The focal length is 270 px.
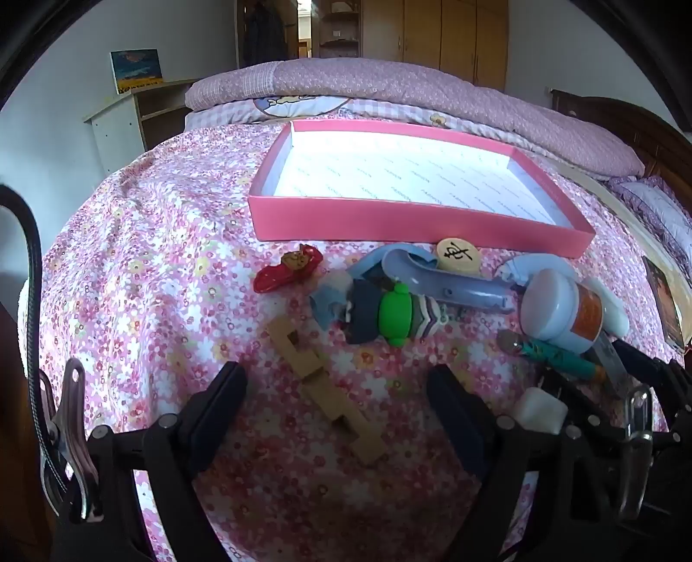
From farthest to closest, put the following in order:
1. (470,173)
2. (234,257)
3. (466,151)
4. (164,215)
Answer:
1. (466,151)
2. (470,173)
3. (164,215)
4. (234,257)

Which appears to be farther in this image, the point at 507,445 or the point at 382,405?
the point at 382,405

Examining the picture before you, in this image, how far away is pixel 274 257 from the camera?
158mm

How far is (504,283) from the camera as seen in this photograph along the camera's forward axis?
4.90 inches

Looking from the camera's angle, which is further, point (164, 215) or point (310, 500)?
point (164, 215)

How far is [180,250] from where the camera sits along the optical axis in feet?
0.515

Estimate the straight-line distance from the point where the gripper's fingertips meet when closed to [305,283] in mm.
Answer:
47

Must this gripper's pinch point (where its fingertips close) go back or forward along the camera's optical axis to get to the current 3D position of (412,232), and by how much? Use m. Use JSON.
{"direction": "forward", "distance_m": 0.025}

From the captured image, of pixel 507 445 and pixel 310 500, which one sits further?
pixel 310 500

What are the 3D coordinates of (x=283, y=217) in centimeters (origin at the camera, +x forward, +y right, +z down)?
(14.8, -3.0, -4.6)

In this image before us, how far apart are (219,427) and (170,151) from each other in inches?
18.01

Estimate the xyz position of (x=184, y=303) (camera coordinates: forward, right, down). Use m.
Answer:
(0.131, -0.084, 0.004)

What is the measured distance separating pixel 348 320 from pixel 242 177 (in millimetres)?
185

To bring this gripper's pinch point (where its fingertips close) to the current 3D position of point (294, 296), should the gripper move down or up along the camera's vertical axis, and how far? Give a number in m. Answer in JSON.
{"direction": "up", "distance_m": 0.034}

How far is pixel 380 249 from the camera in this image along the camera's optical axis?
0.134 m

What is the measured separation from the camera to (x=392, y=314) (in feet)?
0.382

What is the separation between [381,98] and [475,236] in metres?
0.669

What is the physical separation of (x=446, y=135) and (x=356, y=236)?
0.687 feet

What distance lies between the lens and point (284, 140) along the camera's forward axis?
8.75 inches

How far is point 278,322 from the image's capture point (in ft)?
0.397

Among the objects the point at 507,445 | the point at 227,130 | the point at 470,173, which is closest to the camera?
the point at 507,445

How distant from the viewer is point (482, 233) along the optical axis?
0.151 metres

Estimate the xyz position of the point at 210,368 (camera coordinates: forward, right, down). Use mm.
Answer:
(113, -59, 34)

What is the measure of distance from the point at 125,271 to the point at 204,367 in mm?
102

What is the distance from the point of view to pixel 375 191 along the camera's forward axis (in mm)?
198

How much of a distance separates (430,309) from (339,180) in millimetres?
143

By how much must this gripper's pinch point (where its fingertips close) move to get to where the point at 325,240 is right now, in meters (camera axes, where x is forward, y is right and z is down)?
(0.033, -0.005, -0.070)
